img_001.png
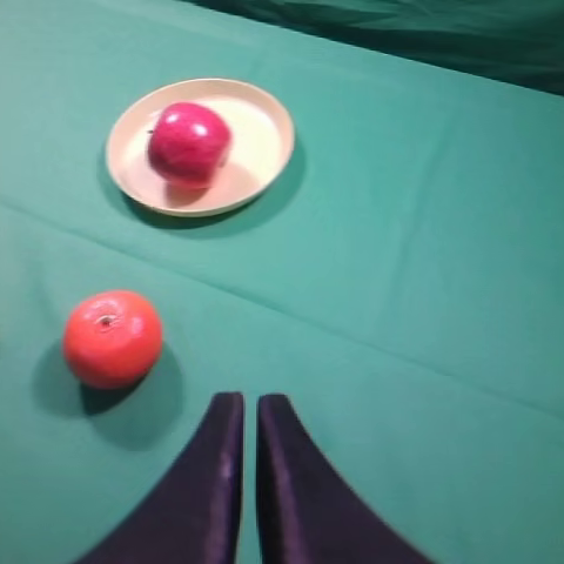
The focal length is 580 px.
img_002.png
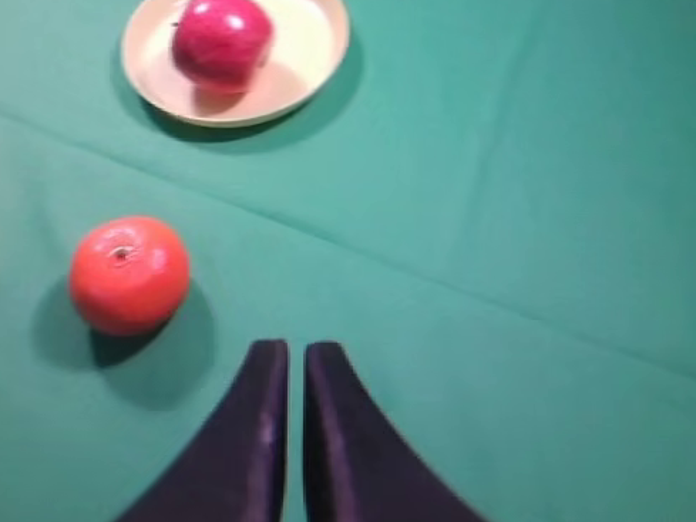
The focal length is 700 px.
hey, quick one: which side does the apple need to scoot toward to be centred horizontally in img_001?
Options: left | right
right
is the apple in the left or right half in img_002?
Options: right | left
left
